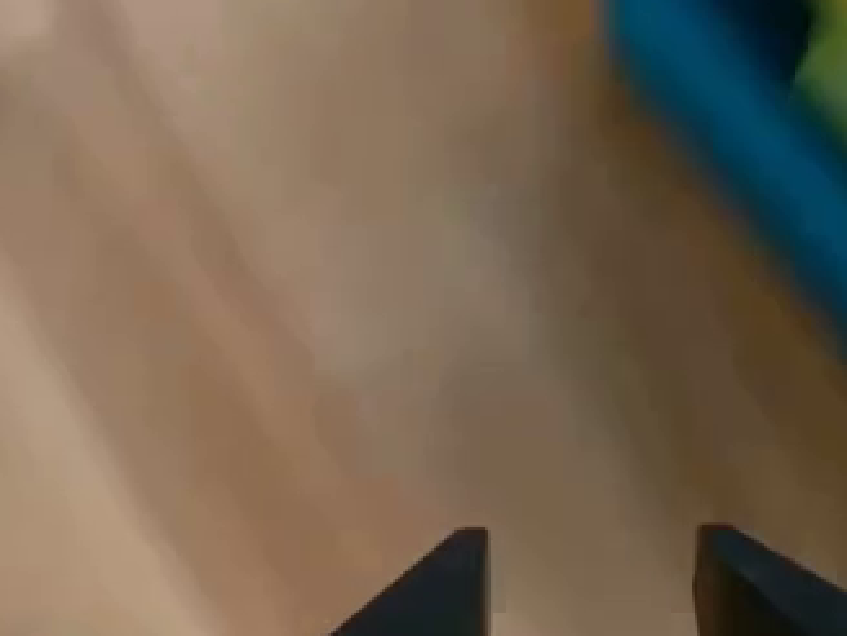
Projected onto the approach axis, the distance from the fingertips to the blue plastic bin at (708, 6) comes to 106 millimetres.
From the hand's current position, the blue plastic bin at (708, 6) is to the right.
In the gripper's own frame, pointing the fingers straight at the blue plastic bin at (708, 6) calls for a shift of 31 millimetres to the right and 76 millimetres up.
